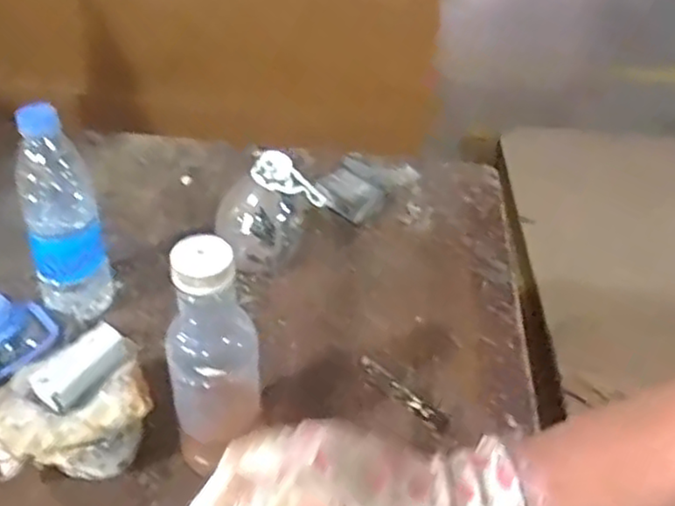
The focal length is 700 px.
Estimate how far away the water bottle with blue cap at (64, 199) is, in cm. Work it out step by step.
Edges: (36, 102), (84, 323)
True span: about 20.6 cm
Span in the image = sqrt((84 - 36)^2 + (323 - 102)^2) = 226 px
Depth = focal length * true span / span in the image = 700 * 20.6 / 226 = 63.8 cm
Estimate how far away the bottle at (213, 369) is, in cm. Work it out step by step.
Edges: (191, 234), (211, 471)
True span: about 17.5 cm
Span in the image = sqrt((211 - 191)^2 + (471 - 234)^2) = 238 px
Depth = focal length * true span / span in the image = 700 * 17.5 / 238 = 51.5 cm
